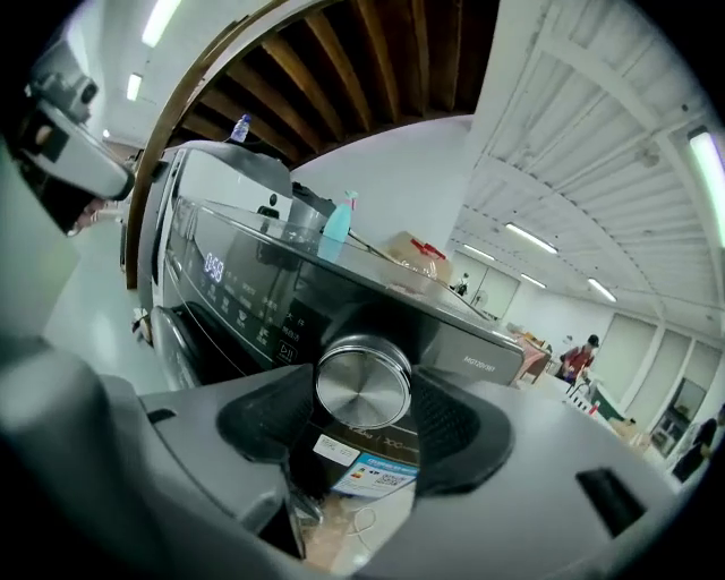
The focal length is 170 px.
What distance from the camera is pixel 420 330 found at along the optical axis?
0.105m

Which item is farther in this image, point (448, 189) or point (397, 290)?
point (448, 189)

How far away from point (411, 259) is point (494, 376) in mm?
833

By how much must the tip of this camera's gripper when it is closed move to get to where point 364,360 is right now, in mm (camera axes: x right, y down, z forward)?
(8, -9, -11)

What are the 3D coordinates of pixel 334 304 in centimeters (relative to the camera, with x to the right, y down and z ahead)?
(-1.9, 1.3, 11.5)

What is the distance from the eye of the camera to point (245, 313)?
0.134 m

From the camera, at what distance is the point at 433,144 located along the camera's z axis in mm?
1309

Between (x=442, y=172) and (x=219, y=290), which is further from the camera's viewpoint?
(x=442, y=172)

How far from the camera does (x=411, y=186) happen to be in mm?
1475

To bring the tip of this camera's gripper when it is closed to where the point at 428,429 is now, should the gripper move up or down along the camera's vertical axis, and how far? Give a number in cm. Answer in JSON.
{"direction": "down", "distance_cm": 2.3}

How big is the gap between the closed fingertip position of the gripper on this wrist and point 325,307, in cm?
4.3

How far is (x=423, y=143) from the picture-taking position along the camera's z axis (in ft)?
4.328

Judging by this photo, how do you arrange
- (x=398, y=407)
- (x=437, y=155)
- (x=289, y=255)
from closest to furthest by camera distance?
(x=398, y=407) < (x=289, y=255) < (x=437, y=155)

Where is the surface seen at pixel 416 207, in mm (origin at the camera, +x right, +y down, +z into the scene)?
(514, -750, 1537)

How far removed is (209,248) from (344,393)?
196 millimetres

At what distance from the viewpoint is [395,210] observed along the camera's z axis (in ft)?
5.087

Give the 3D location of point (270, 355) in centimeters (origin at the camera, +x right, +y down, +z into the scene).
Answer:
(-7.9, 5.9, 13.0)

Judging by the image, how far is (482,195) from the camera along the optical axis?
260.3cm

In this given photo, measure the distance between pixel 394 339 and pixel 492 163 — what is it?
2790 mm

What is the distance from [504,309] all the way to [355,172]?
23.006ft

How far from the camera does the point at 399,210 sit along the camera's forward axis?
1548 mm

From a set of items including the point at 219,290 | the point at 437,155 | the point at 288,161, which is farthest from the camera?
the point at 288,161

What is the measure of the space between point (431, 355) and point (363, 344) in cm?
4.6

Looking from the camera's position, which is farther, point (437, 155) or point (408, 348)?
point (437, 155)

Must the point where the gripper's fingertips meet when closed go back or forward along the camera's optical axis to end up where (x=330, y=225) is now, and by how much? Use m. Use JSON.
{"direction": "forward", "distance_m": 0.456}

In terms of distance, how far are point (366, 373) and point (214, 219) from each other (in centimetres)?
21.4

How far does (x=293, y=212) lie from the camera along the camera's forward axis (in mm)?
1097
